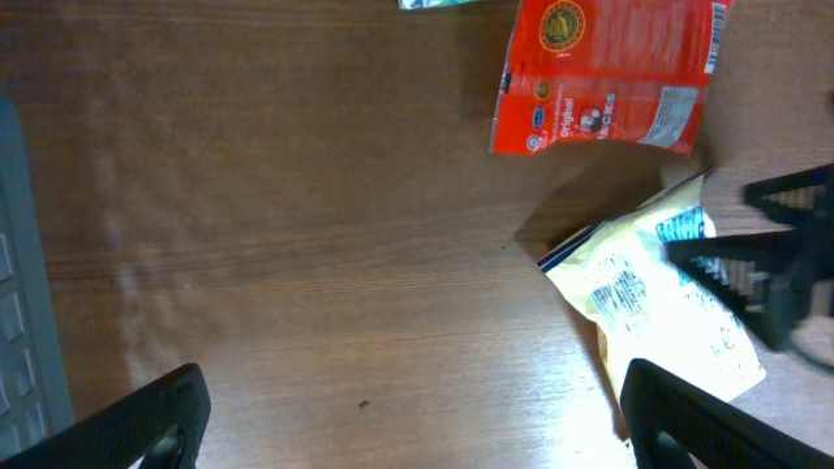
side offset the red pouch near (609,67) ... 4.8 in to the right
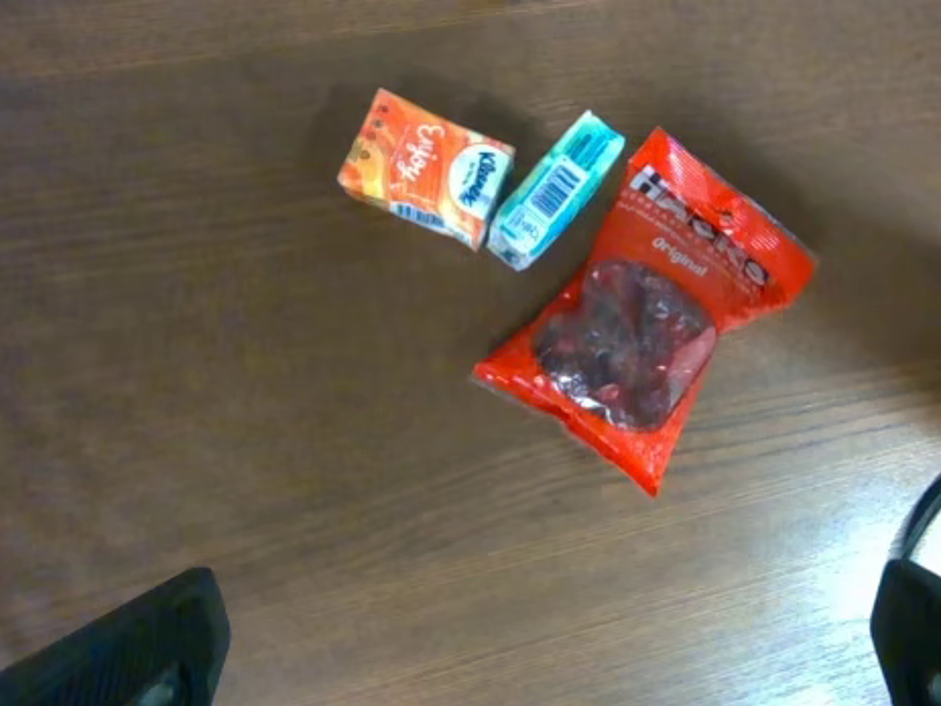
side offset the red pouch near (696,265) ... 2.9 in to the right
